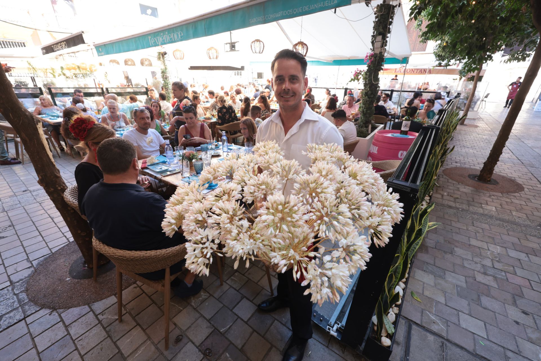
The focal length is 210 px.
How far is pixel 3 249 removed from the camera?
2.96 metres

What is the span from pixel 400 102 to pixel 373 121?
541 cm

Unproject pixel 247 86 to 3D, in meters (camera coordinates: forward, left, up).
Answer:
(17.30, 1.90, 7.70)

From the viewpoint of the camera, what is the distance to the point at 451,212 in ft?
12.4

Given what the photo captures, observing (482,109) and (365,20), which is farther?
(482,109)

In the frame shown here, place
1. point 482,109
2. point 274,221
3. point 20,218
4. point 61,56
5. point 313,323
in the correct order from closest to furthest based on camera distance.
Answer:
point 274,221 < point 313,323 < point 20,218 < point 61,56 < point 482,109

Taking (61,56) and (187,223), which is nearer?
(187,223)

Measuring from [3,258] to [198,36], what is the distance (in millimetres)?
4959

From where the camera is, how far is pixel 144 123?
12.0 ft

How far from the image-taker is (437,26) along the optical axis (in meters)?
3.59

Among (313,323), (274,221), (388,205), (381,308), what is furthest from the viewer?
(313,323)

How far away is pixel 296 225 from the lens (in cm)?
65

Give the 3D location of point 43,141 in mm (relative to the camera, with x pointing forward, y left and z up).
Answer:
(2254, 2423, 420)

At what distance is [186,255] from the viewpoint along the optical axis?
0.62 metres

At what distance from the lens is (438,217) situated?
3.61 m

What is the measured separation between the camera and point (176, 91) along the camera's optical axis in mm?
6078

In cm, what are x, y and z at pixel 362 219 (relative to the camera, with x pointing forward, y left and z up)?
(73, -32, -13)

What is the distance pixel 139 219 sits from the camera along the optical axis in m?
1.60

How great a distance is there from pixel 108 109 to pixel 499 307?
9.12 meters

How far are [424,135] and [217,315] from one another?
2.72m

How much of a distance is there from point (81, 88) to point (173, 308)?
418 inches

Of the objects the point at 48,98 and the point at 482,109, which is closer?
the point at 48,98

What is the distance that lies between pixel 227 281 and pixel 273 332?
30.7 inches
